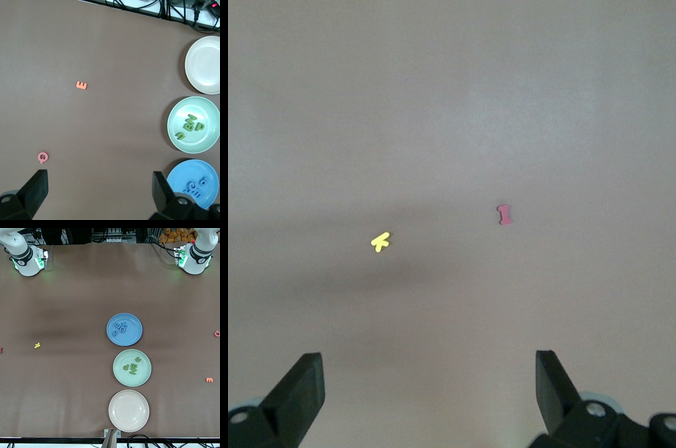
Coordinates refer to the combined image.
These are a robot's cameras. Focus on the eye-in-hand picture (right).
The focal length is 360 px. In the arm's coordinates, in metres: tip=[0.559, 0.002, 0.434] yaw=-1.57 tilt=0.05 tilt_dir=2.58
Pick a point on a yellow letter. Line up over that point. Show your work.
Yellow letter: pixel (379, 242)
Spot straight below the gripper: (452, 219)
Offset right in the picture ≈ -0.120 m
Offset up in the picture ≈ -0.038 m
Picture right, in the arm's axes = (cos(yaw), sin(yaw)) = (cos(-1.57), sin(-1.57)) = (0.001, -1.000)
Picture up, in the arm's axes = (-sin(yaw), cos(yaw)) = (1.000, 0.001)
Move = offset right × picture right + offset up × picture up = -0.120 × (0.001, -1.000) + (-0.038) × (1.000, 0.001) = (-0.038, 0.120) m
Goal = tip + move = (0.559, 0.002) + (-0.038, 0.120) = (0.521, 0.122) m
Distance to move = √((-0.038)² + 0.120²) = 0.126 m
Lined up before the move (within 0.02 m)? 0.126 ≥ 0.02, so no
